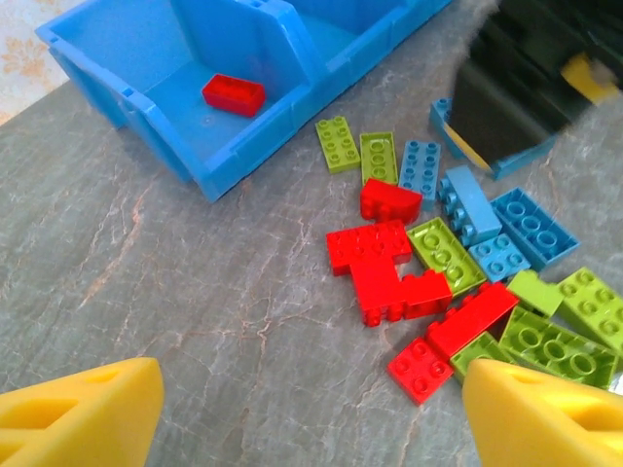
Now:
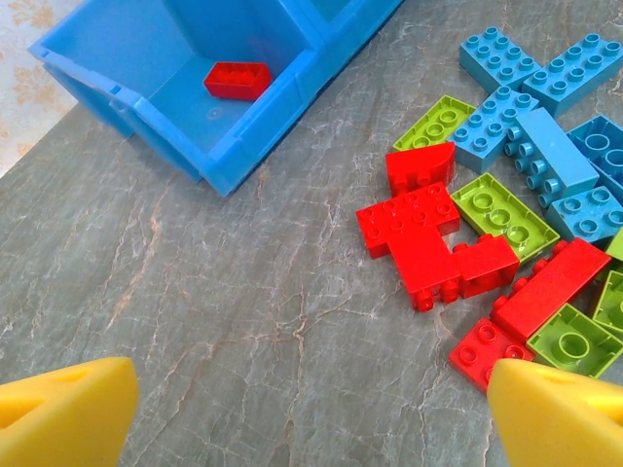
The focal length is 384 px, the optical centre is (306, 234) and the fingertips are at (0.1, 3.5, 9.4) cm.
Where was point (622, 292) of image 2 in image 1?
[521, 323]
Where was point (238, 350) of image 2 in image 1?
[206, 342]
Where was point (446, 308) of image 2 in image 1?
[390, 326]
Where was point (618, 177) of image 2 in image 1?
[531, 238]
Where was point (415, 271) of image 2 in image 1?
[369, 292]
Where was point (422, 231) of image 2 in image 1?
[380, 259]
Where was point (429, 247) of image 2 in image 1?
[383, 273]
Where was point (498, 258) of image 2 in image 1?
[437, 290]
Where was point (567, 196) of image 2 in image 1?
[480, 241]
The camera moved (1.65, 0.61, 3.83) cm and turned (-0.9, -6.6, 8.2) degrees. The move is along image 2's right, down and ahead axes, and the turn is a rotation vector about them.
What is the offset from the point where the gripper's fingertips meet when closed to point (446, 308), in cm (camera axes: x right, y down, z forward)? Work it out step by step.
In image 1: (390, 326)
Lens distortion: small
Corrected for the turn = (390, 326) rotated by (0.9, 6.6, -8.2) degrees = (450, 306)
Shift in x = 450 - 446 = 4 px, too small to triangulate
Depth by eye ≈ 24.2 cm
Right of the camera = (x - centre x) · depth / focal length = (446 - 306) · 24.2 / 384 = 8.8 cm
Down from the camera = (y - centre y) · depth / focal length = (308 - 234) · 24.2 / 384 = 4.7 cm
From the fingertips = (right, down, depth) - fingertips = (8.8, 4.7, 24.2) - (0.1, 3.5, 9.4) = (8.7, 1.2, 14.8) cm
Would the fingertips close on that exact spot? no
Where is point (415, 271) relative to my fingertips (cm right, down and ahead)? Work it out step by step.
In image 1: (369, 292)
Lens distortion: small
Corrected for the turn = (369, 292) rotated by (0.9, 6.6, -8.2) degrees = (423, 274)
Shift in x = 423 - 415 = 8 px, too small to triangulate
Depth by eye ≈ 22.8 cm
Right of the camera = (x - centre x) · depth / focal length = (415 - 306) · 22.8 / 384 = 6.5 cm
Down from the camera = (y - centre y) · depth / focal length = (271 - 234) · 22.8 / 384 = 2.2 cm
From the fingertips = (right, down, depth) - fingertips = (6.5, 2.2, 22.8) - (0.1, 3.5, 9.4) = (6.4, -1.3, 13.4) cm
Would the fingertips close on that exact spot? no
